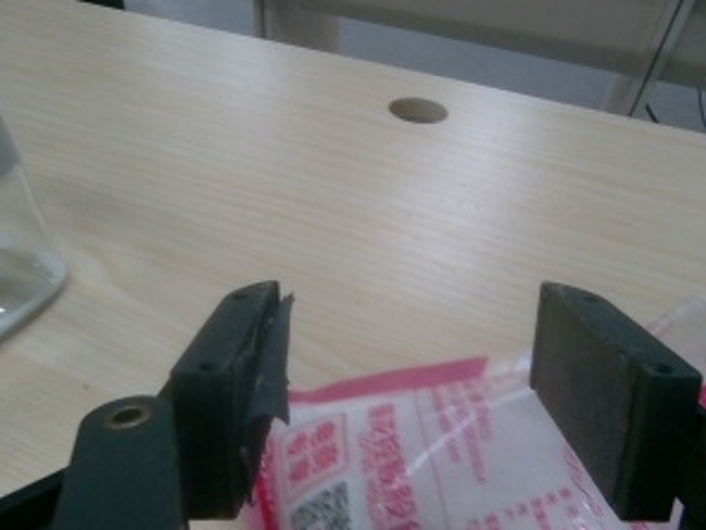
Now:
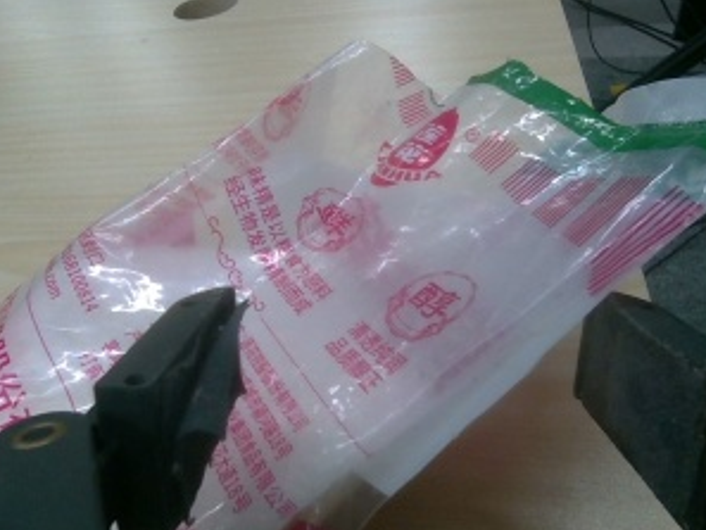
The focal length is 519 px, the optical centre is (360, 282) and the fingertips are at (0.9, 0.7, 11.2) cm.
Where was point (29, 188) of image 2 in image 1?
[270, 253]
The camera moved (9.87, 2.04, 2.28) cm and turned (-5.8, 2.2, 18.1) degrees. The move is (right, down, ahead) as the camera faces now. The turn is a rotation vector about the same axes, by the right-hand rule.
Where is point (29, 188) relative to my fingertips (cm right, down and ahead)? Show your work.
Match in image 1: (270, 253)
Lens distortion: small
With the camera's turn undone = (270, 253) rotated by (5.8, -2.2, -18.1) degrees = (236, 233)
Disparity in x = 236 − 29 = 207 px
Pixels from centre = 236 − 360 = -124 px
Depth = (focal length × move right − pixels from centre × move ahead) ÷ disparity = (519 × 9.87 − (-124) × 2.28) ÷ 207 = (5122.53 − (-282.72)) ÷ 207 = 5405.25 ÷ 207 = 26.1 cm
Right of the camera ≈ -16.8 cm
Down from the camera ≈ -4.8 cm
Offset = (right, down, depth) − fingertips = (-16.8, -4.8, 26.1) − (0.9, 0.7, 11.2) = (-17.7, -5.5, 14.9) cm
Is that point where the fingertips would close? no
